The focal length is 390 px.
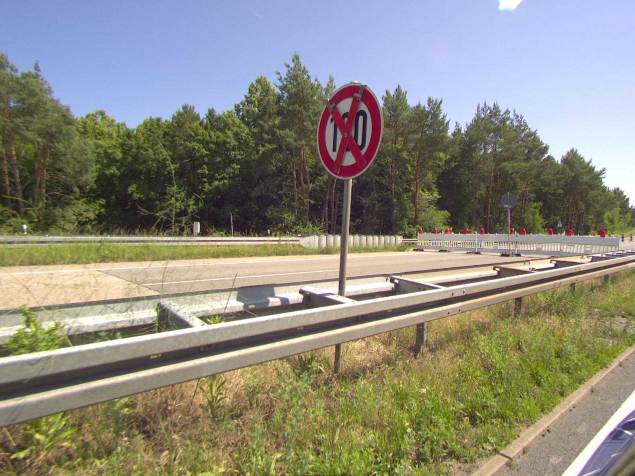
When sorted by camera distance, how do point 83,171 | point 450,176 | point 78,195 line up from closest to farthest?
point 83,171 → point 78,195 → point 450,176

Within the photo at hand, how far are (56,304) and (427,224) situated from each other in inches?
1548

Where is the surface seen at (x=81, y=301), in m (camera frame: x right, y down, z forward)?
(-3.51, 0.91, 5.81)

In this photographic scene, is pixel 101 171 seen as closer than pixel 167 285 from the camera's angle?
No

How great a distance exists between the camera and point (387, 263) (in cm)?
1334

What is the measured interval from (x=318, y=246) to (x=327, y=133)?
52.7ft

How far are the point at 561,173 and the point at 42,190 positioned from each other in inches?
2803

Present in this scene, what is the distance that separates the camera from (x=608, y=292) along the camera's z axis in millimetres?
8047

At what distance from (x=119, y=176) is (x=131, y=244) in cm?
3022

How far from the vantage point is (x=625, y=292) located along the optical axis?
318 inches

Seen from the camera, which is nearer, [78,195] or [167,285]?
[167,285]

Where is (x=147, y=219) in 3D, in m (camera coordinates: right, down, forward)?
(-18.38, -1.97, 42.26)

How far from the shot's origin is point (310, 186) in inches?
1628

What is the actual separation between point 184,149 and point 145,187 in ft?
17.2

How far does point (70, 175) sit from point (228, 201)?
13.3 meters

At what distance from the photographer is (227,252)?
1583cm

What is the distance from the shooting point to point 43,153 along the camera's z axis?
31.3m

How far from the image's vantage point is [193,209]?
36500 mm

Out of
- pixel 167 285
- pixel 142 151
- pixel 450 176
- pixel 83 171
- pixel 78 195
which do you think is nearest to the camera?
pixel 167 285

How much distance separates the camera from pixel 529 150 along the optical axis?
54536 millimetres

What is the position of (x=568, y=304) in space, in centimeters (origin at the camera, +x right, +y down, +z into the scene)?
(441, 112, 703)

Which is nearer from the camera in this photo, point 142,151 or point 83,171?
point 83,171

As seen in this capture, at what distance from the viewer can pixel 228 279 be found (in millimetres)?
8576
